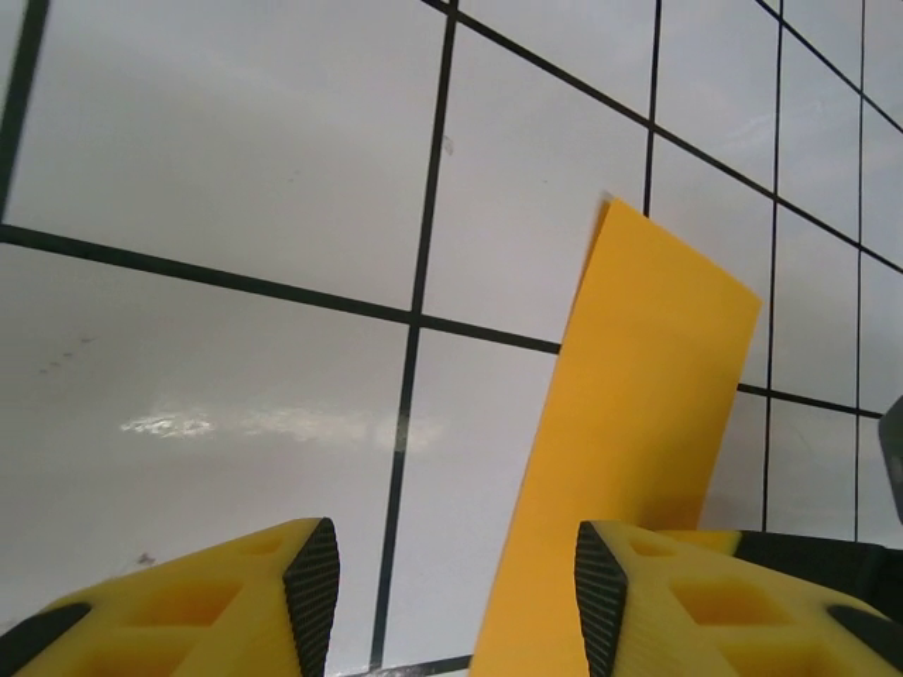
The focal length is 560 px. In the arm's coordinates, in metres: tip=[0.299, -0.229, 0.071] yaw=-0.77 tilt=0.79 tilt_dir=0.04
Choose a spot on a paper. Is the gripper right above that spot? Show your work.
Paper: at (649, 425)
Spot straight below the gripper: (317, 488)
Error right in the image ~ 0.135 m
Error up in the image ~ 0.011 m
Image right, in the arm's axes = (cos(yaw), sin(yaw)) = (cos(-0.77), sin(-0.77)) = (0.718, -0.696)
Image up, in the arm's axes = (-sin(yaw), cos(yaw)) = (0.696, 0.718)
Move = error right * image right + error up * image up = 0.135 * (0.718, -0.696) + 0.011 * (0.696, 0.718) = (0.105, -0.086) m
New position = tip + move = (0.299, -0.229) + (0.105, -0.086) = (0.404, -0.315) m
Distance to move = sqrt(0.105**2 + (-0.086)**2) = 0.136 m
Lined up (within 0.02 m)? 0.136 >= 0.02, so no
